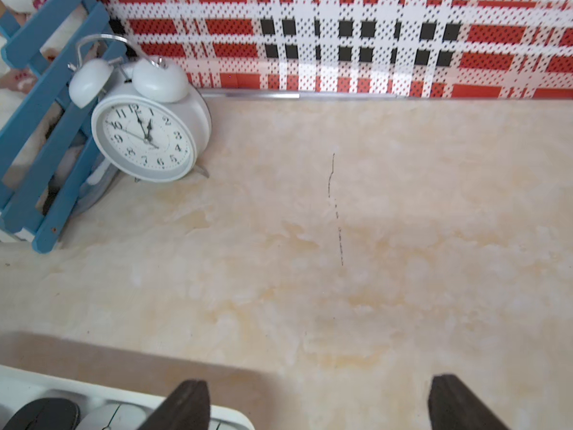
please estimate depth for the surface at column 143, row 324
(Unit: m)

0.321 metres.

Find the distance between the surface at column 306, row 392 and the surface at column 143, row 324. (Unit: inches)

6.5 inches.

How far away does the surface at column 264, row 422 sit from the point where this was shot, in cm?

26.3 centimetres.

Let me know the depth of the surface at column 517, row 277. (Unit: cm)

30.0 centimetres.

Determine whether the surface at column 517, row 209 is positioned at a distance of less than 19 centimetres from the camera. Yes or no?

No.

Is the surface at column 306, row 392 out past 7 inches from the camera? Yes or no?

Yes.

